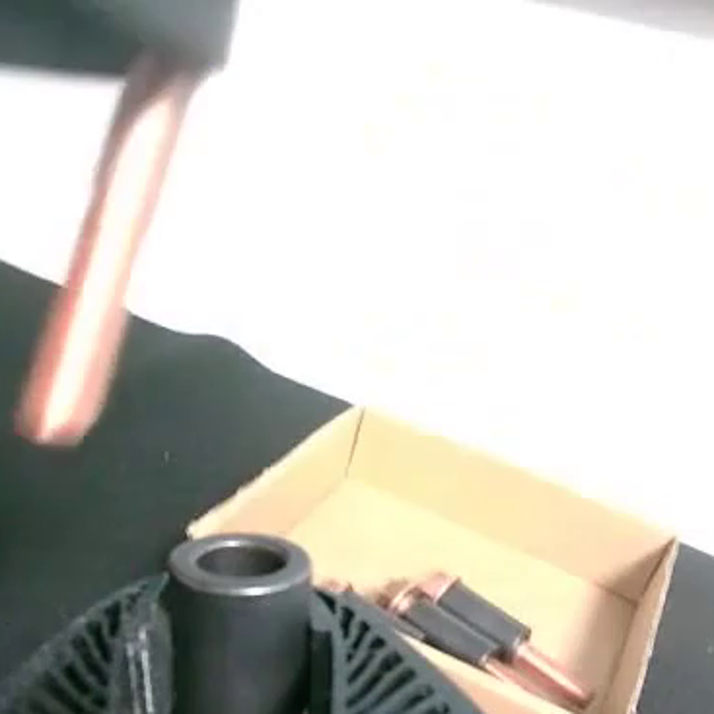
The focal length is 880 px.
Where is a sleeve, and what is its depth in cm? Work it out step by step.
Position in the image: (234, 691)
Endpoints: (174, 678), (310, 678)
Apparent size = 310 - 174 = 136 px
True size ≈ 1.9 cm
Distance from the camera = focal length * true size / apparent size = 880 * 1.9 / 136 = 12.3 cm
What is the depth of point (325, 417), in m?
0.492
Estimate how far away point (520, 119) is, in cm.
40.1
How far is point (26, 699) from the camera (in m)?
0.100
